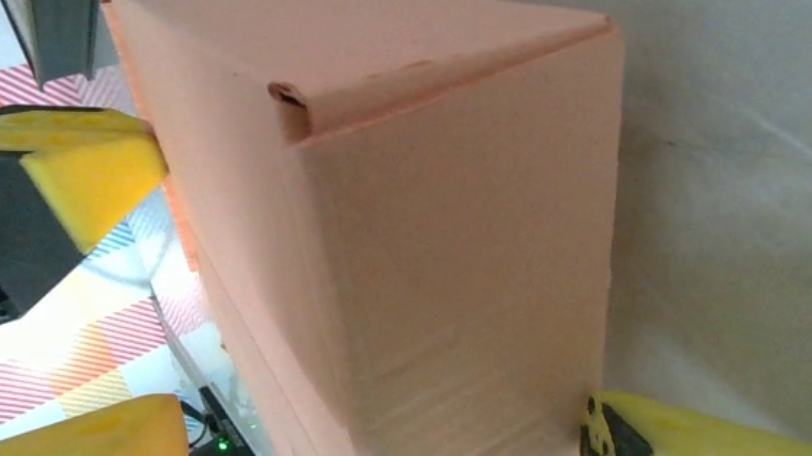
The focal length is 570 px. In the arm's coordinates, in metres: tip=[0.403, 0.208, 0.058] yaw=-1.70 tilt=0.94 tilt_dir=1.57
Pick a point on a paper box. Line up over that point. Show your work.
Paper box: pixel (390, 156)
Where the gripper would land: (381, 423)
Error right in the picture ≈ 0.006 m
Error up in the picture ≈ 0.052 m
Picture right, in the arm's axes = (cos(yaw), sin(yaw)) = (cos(-1.70), sin(-1.70)) = (-0.129, -0.992)
Picture up, in the arm's axes = (-sin(yaw), cos(yaw)) = (0.992, -0.129)
Move = error right × picture right + error up × picture up = 0.006 × (-0.129, -0.992) + 0.052 × (0.992, -0.129) = (0.051, -0.013) m
New position = tip + move = (0.403, 0.208) + (0.051, -0.013) = (0.454, 0.195) m
Distance to move = √(0.051² + (-0.013)²) = 0.053 m
Lined up to begin with (within 0.02 m)? 0.053 ≥ 0.02, so no
